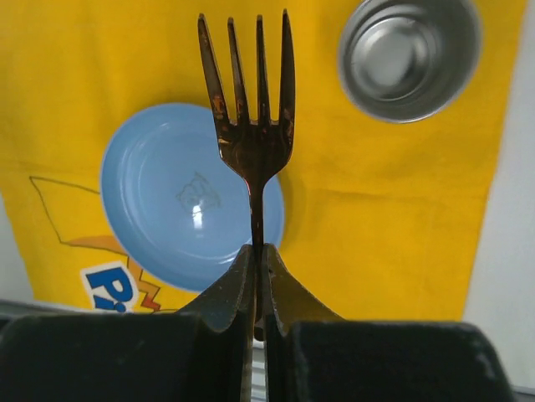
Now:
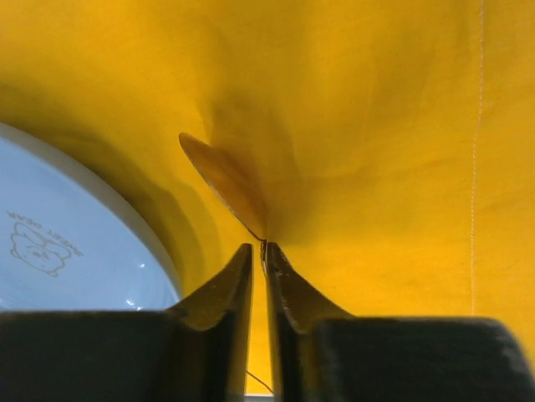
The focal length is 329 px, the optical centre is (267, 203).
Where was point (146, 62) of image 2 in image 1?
[313, 125]
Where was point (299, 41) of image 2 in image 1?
[378, 136]
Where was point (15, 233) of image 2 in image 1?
[189, 184]
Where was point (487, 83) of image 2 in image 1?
[442, 170]
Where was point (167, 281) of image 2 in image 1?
[282, 223]
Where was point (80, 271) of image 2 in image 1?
[212, 216]
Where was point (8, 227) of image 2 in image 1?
[188, 180]
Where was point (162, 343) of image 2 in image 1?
on the gripper
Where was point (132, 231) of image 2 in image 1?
[281, 192]
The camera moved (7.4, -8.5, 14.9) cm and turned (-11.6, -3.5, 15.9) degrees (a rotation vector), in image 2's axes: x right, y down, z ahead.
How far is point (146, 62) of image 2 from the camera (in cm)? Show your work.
Match in image 1: (313, 125)
Lens distortion: small
With the camera's turn undone = (313, 125) rotated by (11.6, 3.5, -15.9) degrees = (303, 36)
Shift in x = 303 - 146 = 157 px
Pixels from centre = 303 - 267 = 36 px
Depth = (focal length · move right - pixels from centre · move ahead) / shift = (329 · 7.4 - 36 · 14.9) / 157 = (2434.6 - 536.4) / 157 = 1898.2 / 157 = 12.1 cm
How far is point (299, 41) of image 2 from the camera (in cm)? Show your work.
Match in image 1: (378, 136)
Lens distortion: small
With the camera's turn undone = (378, 136) rotated by (11.6, 3.5, -15.9) degrees = (375, 26)
Shift in x = 375 - 299 = 76 px
Pixels from centre = 375 - 267 = 108 px
Depth = (focal length · move right - pixels from centre · move ahead) / shift = (329 · 7.4 - 108 · 14.9) / 76 = (2434.6 - 1609.2) / 76 = 825.4 / 76 = 10.9 cm
